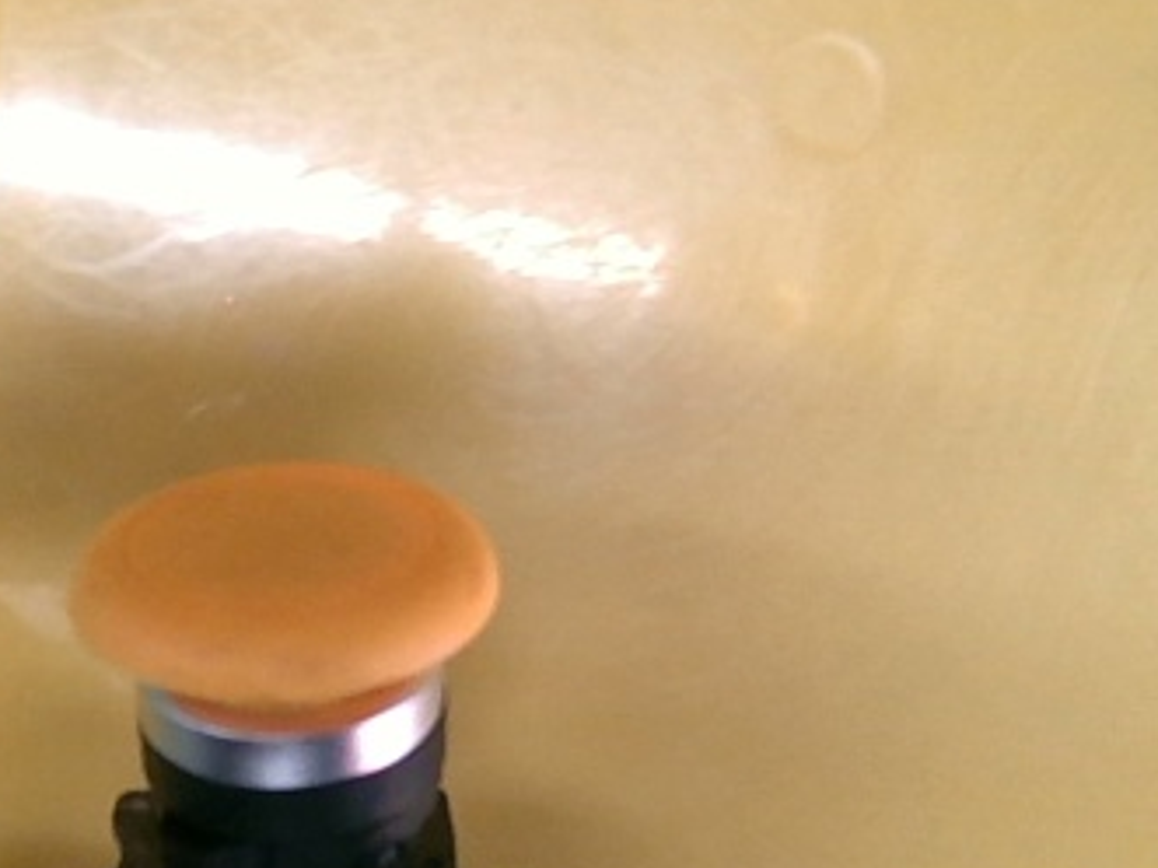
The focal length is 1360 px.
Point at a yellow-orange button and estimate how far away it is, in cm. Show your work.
Position in the image: (281, 596)
Edges: (75, 595), (495, 595)
Apparent span = 495 - 75 = 420 px
Actual span ≈ 3.9 cm
Depth = focal length × actual span / apparent span = 1360 × 3.9 / 420 = 12.6 cm
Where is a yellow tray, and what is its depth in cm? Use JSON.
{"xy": [858, 124], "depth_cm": 17.9}
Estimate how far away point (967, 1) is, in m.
0.179
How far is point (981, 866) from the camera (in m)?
0.196
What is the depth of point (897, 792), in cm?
19.3
